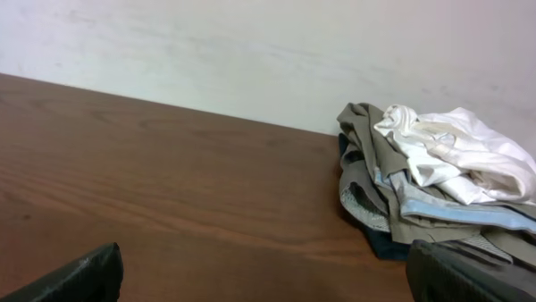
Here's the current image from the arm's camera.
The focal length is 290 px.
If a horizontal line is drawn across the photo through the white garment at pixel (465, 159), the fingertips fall below it.
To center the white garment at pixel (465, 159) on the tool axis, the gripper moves 230 millimetres to the right and 64 millimetres down.
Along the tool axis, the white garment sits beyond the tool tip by 227 millimetres.
